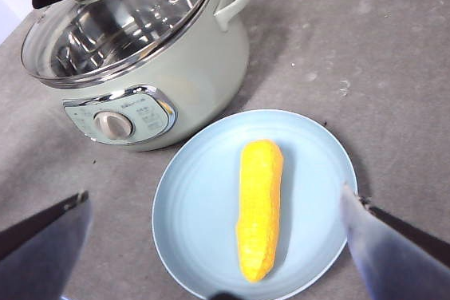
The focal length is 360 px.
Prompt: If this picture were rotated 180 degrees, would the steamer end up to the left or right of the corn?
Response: right

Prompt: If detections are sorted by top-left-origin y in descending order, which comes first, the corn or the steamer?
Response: the corn

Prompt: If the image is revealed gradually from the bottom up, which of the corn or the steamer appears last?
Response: the steamer

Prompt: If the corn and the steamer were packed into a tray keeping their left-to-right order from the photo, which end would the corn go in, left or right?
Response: right

